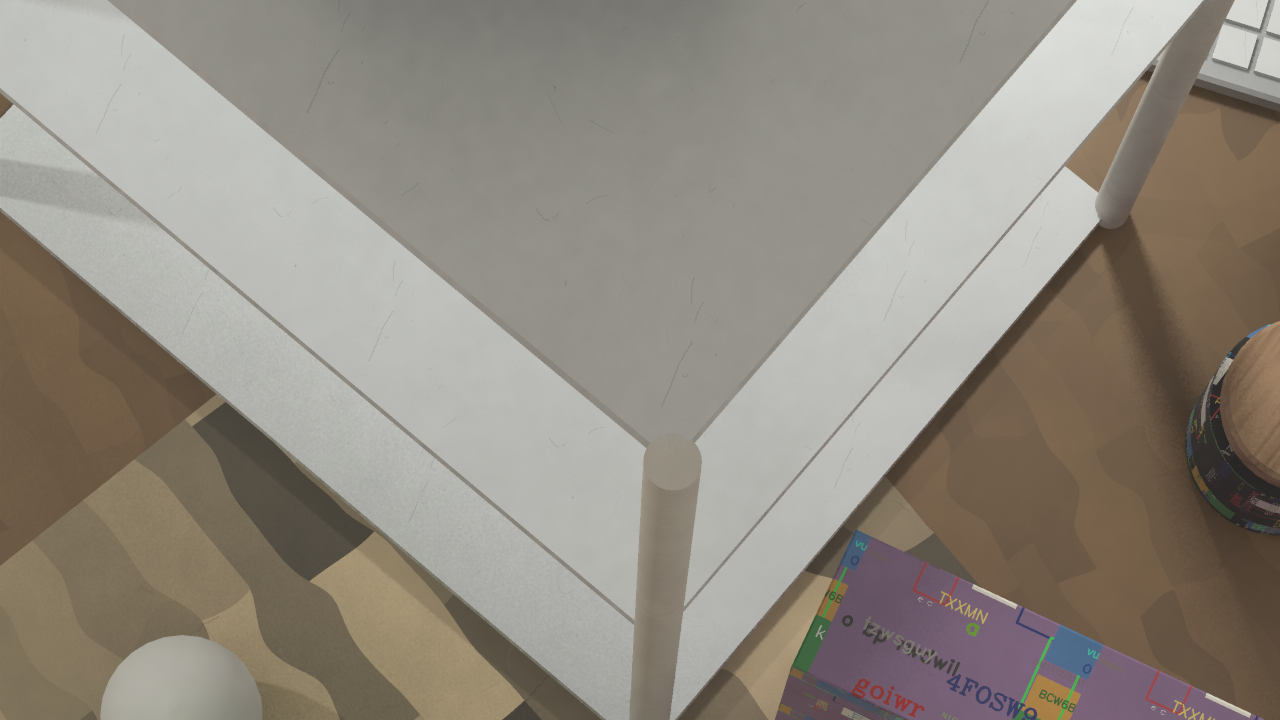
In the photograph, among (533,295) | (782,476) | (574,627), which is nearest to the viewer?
(533,295)

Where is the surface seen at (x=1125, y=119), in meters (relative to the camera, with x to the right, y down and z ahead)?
(0.213, -0.105, 1.753)

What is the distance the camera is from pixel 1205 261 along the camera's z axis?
173.9cm

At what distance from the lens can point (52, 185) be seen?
1730mm

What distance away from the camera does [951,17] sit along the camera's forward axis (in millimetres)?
1113

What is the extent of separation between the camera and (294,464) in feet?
5.623

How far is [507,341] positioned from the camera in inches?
55.26

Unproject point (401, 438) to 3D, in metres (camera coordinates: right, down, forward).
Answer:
(-0.102, 0.033, 1.706)

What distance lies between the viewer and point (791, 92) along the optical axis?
1.108 m

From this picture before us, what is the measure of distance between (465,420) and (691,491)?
312mm

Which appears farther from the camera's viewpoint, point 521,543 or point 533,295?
point 521,543

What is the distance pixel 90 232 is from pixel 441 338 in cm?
36.5

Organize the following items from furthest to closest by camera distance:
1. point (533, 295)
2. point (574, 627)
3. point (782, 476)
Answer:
point (574, 627) > point (782, 476) > point (533, 295)

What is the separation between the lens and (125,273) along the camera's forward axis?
1721mm

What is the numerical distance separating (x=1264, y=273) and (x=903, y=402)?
0.558 feet

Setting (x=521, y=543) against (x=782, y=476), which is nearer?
(x=782, y=476)

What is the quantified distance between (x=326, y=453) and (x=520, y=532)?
0.294ft

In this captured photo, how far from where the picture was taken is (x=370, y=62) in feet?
3.638

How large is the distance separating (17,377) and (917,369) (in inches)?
15.23

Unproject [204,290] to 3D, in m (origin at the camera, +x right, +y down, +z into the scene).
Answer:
(-0.187, -0.030, 1.720)

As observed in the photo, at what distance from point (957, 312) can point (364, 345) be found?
1.295 ft

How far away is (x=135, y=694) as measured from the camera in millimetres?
1628
